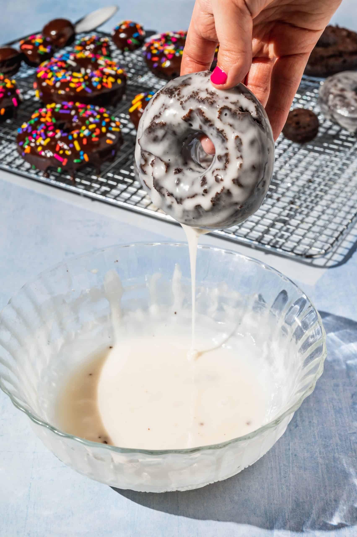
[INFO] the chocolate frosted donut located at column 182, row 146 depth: 20 in
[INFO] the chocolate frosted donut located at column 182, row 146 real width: 3 in
